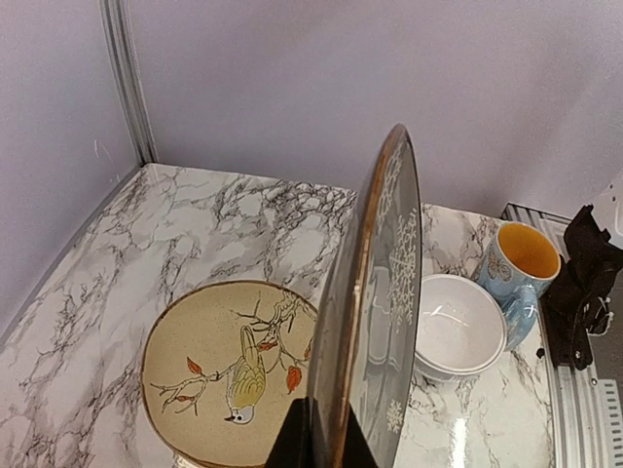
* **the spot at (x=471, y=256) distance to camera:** 0.45 metres
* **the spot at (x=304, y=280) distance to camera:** 0.41 metres
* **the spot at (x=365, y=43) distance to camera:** 0.41 metres
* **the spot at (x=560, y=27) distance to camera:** 0.31 metres
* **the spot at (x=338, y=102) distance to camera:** 0.48 metres
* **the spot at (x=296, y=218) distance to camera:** 0.49 metres
